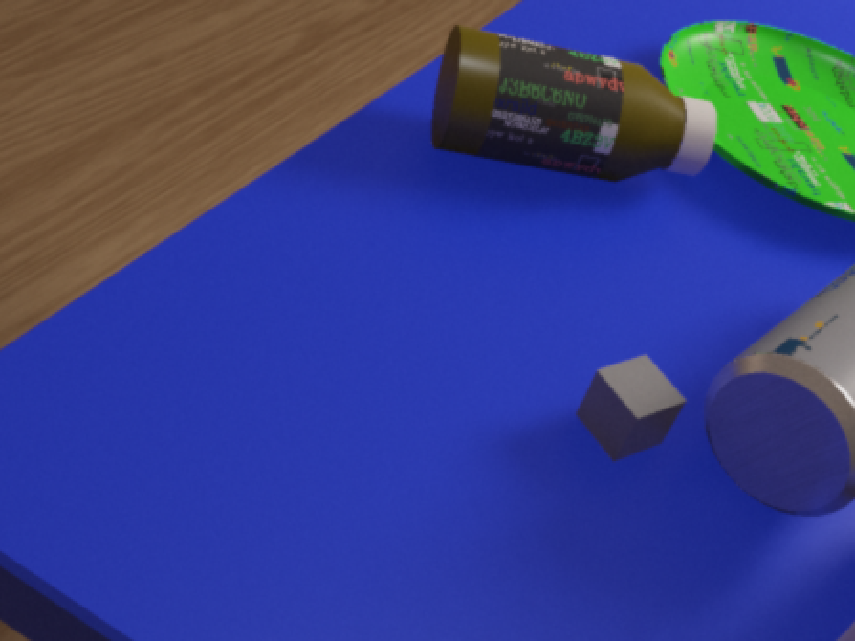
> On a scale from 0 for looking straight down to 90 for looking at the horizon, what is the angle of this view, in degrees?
48
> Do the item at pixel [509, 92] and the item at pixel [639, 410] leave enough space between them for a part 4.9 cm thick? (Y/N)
Y
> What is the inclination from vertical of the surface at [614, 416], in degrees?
0
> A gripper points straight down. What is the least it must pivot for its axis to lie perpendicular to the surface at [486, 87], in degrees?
52
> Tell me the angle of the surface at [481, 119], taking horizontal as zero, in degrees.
82
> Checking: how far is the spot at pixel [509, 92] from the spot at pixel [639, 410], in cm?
13.9
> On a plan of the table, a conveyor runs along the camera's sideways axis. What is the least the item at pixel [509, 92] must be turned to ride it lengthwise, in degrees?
2
